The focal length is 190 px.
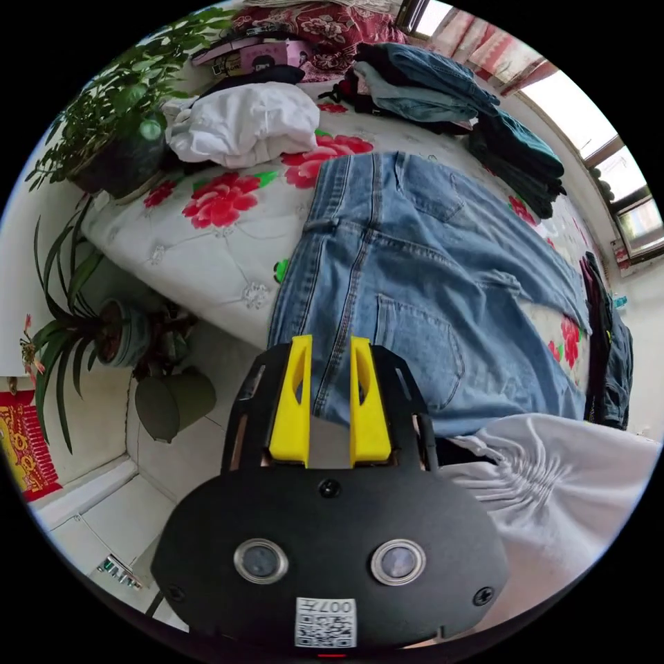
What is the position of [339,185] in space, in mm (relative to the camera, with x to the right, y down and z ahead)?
(5, -222, 233)

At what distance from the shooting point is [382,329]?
0.231m

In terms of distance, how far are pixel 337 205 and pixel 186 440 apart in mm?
1565

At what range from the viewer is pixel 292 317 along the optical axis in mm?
230

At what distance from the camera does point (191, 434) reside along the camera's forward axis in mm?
1010

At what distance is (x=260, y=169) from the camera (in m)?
0.275

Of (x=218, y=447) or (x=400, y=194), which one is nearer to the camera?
(x=400, y=194)

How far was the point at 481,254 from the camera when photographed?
292 millimetres

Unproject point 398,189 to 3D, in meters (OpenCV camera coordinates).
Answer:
(0.097, -0.232, 0.243)

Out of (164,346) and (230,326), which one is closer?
(230,326)

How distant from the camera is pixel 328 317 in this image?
0.735 feet

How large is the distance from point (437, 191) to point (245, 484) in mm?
444

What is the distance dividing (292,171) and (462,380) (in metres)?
0.466

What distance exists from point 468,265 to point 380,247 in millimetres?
200

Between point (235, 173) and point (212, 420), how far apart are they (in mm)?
1308

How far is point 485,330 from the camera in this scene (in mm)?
285

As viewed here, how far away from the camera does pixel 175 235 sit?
24.1cm

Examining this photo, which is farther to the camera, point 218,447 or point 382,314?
point 218,447

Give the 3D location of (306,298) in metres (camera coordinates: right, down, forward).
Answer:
(-0.035, -0.046, 0.227)

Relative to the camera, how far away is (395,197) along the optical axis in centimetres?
23.6

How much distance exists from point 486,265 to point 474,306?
109 millimetres
